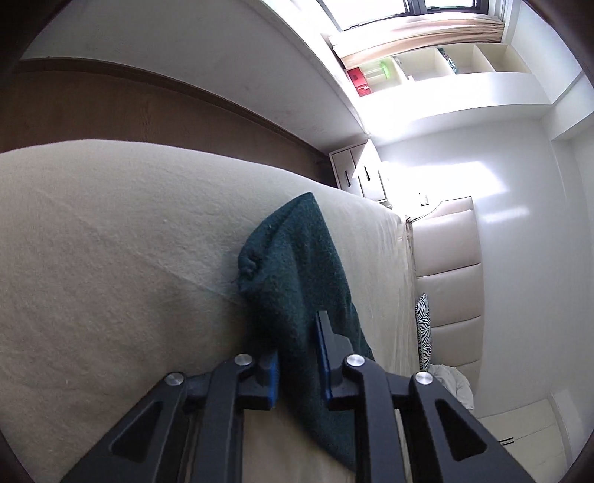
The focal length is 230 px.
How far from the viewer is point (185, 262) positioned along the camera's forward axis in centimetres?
8.0

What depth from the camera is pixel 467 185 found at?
5.111 ft

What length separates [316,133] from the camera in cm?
127.8

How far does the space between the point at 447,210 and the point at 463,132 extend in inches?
35.01

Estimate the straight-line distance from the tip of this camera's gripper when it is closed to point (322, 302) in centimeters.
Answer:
1.7

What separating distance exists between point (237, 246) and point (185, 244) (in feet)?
0.091

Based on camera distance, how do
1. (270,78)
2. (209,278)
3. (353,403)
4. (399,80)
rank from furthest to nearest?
(399,80)
(270,78)
(209,278)
(353,403)

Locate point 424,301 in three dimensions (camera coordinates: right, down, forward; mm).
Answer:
(959, 355, 1505)

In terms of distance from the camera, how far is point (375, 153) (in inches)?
62.46

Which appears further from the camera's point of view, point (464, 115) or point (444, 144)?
point (444, 144)

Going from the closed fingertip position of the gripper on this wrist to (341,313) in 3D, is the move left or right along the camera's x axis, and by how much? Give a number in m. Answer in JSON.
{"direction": "right", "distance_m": 0.028}

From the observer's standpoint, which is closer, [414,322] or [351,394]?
[351,394]

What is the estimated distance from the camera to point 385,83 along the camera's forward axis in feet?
5.018

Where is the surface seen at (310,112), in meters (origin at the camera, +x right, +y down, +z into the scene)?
(0.068, -0.758, 1.041)

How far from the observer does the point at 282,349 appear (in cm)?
9.4

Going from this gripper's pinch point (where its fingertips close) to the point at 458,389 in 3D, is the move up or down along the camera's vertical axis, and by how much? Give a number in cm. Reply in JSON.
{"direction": "down", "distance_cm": 90.5}

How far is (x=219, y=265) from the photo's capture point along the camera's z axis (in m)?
0.094

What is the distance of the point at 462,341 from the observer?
1485mm

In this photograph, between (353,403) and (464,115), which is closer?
(353,403)

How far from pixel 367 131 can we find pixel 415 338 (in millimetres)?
1428

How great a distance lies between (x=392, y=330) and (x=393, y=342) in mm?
33

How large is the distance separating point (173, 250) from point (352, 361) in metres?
0.078

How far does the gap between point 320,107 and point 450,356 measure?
6.987ft

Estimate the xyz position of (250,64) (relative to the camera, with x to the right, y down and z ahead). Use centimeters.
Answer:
(-17.9, -71.4, 62.1)

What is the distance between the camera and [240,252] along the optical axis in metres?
0.098

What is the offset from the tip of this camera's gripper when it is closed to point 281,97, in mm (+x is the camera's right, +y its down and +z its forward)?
(-77, -764, 744)

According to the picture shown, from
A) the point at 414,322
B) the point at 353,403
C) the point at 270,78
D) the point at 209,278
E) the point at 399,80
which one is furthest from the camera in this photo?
the point at 399,80
